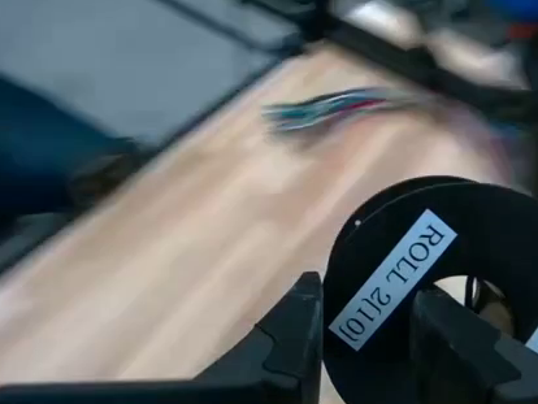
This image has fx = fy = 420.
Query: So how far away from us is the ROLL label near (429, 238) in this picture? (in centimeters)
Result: Around 10.7 centimeters
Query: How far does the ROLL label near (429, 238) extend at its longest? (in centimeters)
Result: Around 3.9 centimeters
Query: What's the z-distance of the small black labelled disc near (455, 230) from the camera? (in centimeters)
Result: Around 10.7 centimeters
